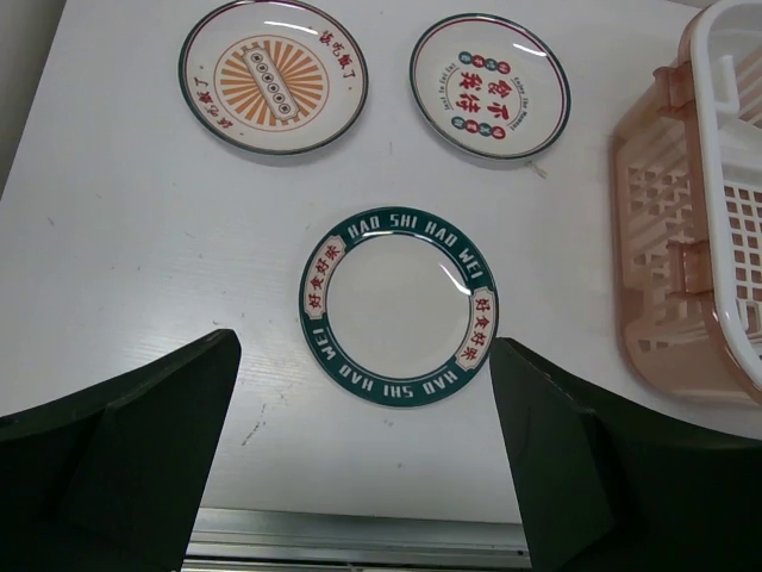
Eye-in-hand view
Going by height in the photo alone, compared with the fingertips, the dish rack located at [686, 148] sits higher.
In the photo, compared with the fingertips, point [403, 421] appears lower.
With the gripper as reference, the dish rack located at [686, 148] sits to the right.
